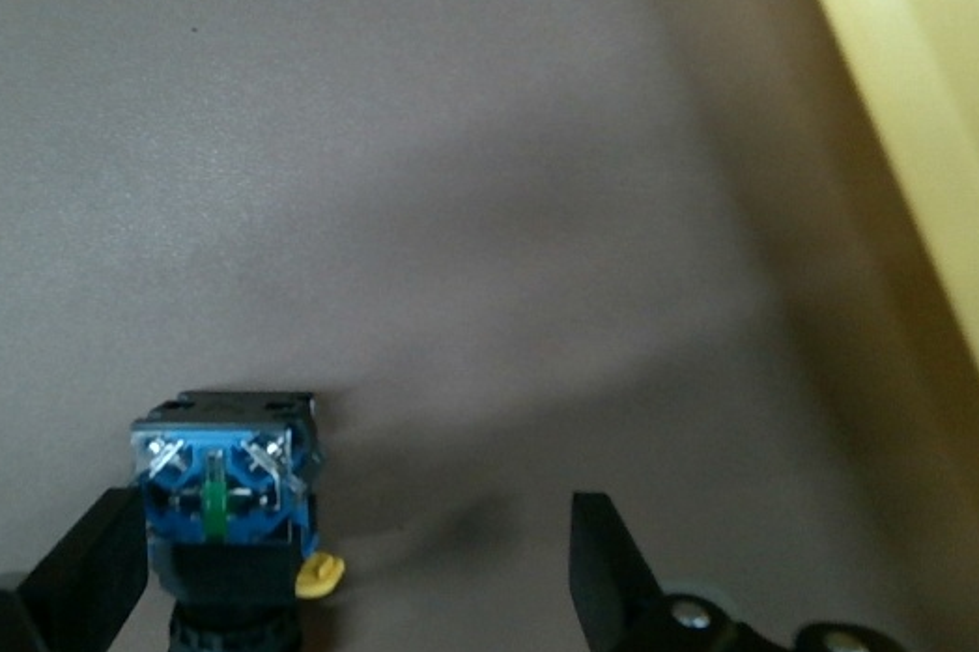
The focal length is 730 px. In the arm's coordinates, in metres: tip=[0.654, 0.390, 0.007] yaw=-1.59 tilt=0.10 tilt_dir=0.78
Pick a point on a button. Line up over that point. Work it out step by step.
Button: pixel (223, 514)
Spot straight below the gripper: (371, 492)
Offset right in the picture: about -0.027 m
Offset up in the picture: about 0.006 m (as if seen from straight overhead; perspective puts the point's pixel below the landing spot)
Picture right, in the arm's axes = (cos(yaw), sin(yaw)) = (cos(-1.59), sin(-1.59)) = (-0.019, -1.000)
Picture up, in the arm's axes = (-sin(yaw), cos(yaw)) = (1.000, -0.019)
Move = offset right * picture right + offset up * picture up = -0.027 * (-0.019, -1.000) + 0.006 * (1.000, -0.019) = (0.007, 0.027) m
New position = tip + move = (0.654, 0.390) + (0.007, 0.027) = (0.661, 0.417) m
Distance to move = sqrt(0.007^2 + 0.027^2) = 0.028 m
Lined up before moving (within 0.02 m)? 0.028 >= 0.02, so no
